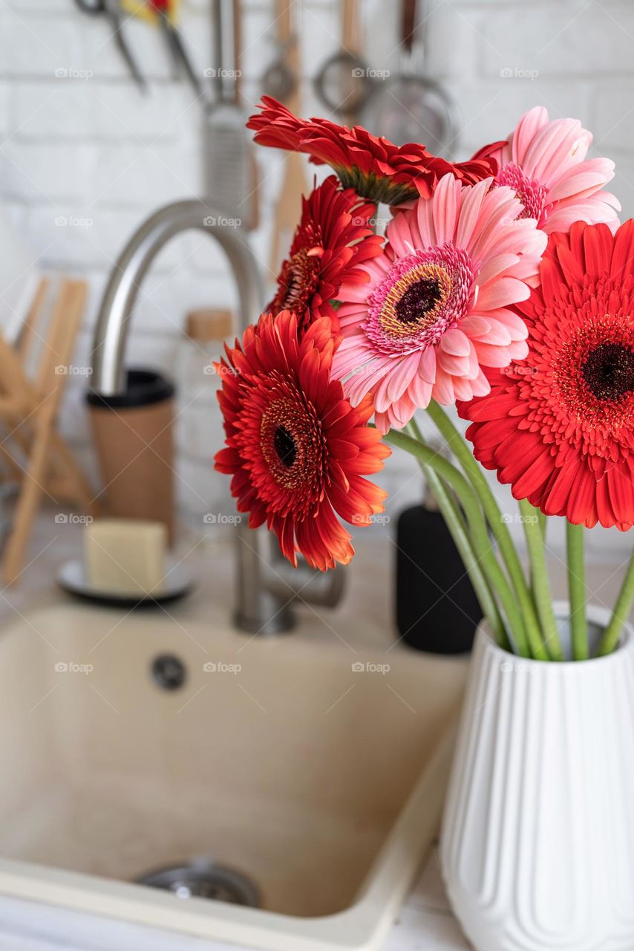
1. is the black soap dispenser at (433,583) behind the red gerbera daisy at (298,440) depth-wise
Write 1 for yes and 0 for no.
1
2. is the spot at (574,430) behind the soap dish at (125,599) depth-wise
Write 1 for yes and 0 for no.
0
3. What's the camera depth reading for the spot at (56,95)? Give it in centimetres. Just the number.
140
4. Is the spot at (47,51) less than 70 cm out from the lens? Write 1 for yes and 0 for no.
0
5. camera to the spot at (46,125) distance pls
Give it in centimetres. Just the number.
141
6. what is distance between the soap dish at (125,599) and the black soap dispenser at (433,583)
Give it in centimetres. Just the number.
26
7. Measure the straight-line distance from the spot at (47,51) to the red gerbera daisy at (298,440). Give it in centimetres. Just the number.
78
